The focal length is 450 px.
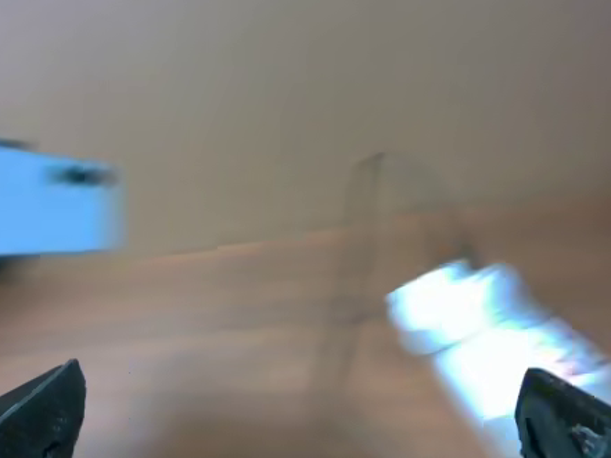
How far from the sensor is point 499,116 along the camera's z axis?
0.56 m

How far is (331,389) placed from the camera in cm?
37.6

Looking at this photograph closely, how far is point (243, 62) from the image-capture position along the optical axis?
0.63 metres

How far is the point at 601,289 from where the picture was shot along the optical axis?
0.35 m

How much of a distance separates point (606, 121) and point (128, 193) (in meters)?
0.74

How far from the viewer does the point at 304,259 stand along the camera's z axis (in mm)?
612

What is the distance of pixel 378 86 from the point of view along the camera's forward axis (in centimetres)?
58.7

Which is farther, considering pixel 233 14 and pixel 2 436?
pixel 233 14

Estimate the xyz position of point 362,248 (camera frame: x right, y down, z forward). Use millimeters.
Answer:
(73, 24, 575)

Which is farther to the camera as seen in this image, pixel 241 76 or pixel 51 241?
pixel 241 76

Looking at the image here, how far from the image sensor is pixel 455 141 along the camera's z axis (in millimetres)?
595

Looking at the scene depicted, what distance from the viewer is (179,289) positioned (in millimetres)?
691

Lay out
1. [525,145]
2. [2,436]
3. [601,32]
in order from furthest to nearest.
[525,145], [601,32], [2,436]

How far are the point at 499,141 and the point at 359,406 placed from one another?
39.9cm

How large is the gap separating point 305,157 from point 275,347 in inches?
12.40

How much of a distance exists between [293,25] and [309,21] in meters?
0.02

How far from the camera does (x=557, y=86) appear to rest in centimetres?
52.6

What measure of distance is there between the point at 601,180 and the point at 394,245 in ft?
0.78

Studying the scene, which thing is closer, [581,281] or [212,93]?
[581,281]

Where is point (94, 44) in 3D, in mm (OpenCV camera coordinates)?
(-325, -285, 683)

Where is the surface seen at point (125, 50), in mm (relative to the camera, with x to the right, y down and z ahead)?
(-273, -271, 672)

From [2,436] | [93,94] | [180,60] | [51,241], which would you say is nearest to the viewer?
[2,436]

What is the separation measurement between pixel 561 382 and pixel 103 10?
749 millimetres
